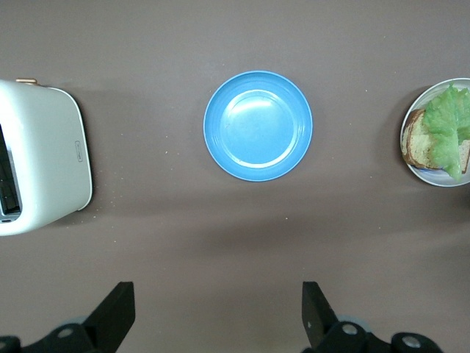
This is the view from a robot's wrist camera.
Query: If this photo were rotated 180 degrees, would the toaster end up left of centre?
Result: No
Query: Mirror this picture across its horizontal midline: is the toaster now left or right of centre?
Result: Left
